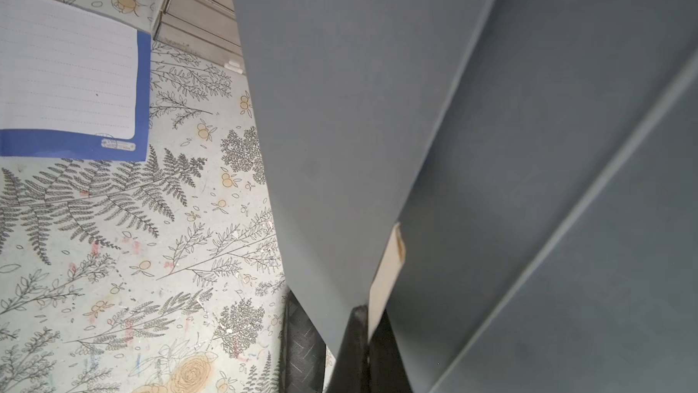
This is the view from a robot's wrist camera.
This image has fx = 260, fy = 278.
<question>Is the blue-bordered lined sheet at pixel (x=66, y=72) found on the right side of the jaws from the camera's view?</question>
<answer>No</answer>
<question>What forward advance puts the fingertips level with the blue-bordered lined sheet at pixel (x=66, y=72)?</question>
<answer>About 17.9 centimetres</answer>
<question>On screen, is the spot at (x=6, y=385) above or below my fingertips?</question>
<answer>Below</answer>
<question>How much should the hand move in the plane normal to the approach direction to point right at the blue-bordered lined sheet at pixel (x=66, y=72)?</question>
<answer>26.4 centimetres to the left; 5.5 centimetres up</answer>
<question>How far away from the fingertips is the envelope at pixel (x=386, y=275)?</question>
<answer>About 3.2 centimetres</answer>
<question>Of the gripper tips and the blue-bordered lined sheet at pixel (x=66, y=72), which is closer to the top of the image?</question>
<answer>The blue-bordered lined sheet at pixel (x=66, y=72)</answer>
